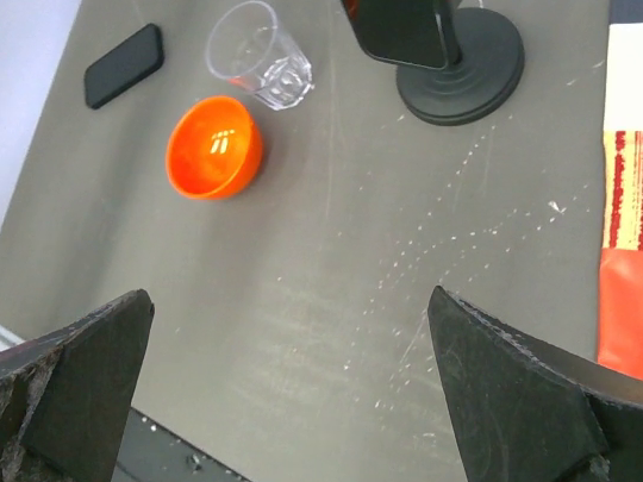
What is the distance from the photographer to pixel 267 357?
1.518 ft

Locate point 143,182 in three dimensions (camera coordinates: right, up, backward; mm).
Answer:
(-233, 76, -598)

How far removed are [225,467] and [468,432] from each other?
40.3cm

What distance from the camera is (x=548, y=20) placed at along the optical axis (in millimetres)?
407

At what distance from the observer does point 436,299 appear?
0.481 ft

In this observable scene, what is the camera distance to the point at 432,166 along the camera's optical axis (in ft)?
1.402

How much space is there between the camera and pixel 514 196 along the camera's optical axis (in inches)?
15.31

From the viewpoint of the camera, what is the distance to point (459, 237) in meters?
0.403

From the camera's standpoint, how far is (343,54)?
0.497 m

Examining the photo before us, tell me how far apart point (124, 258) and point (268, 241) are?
218 millimetres

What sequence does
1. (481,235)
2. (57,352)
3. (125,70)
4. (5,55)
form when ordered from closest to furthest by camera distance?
1. (57,352)
2. (481,235)
3. (125,70)
4. (5,55)

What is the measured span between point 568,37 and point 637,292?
0.217 meters

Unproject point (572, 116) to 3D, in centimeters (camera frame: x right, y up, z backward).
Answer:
(20.3, 10.2, -38.2)

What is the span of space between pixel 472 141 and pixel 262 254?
23.3cm

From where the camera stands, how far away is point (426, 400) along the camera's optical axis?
0.388 metres

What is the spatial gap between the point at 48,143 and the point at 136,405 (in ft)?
1.501

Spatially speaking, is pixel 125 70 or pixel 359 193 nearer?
pixel 359 193

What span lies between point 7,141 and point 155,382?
53.2 cm

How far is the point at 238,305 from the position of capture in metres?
0.491

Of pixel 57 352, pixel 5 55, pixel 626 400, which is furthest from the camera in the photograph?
pixel 5 55

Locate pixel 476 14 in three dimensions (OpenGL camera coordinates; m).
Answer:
(0.141, 0.206, -0.424)

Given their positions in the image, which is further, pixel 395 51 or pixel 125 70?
pixel 125 70

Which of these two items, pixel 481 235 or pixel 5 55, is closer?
pixel 481 235
